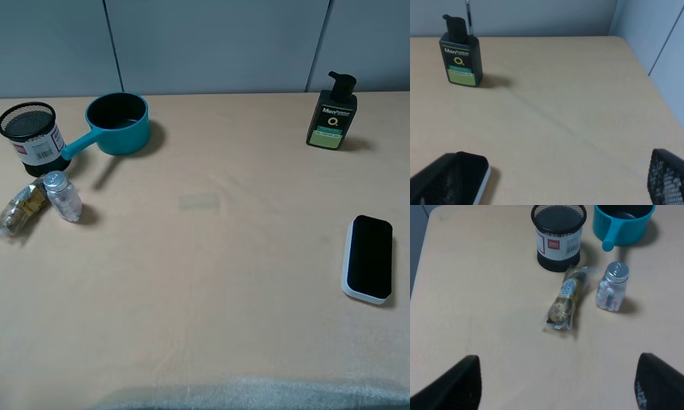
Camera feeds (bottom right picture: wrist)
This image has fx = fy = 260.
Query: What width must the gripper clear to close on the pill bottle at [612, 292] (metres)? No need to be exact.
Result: 0.04 meters
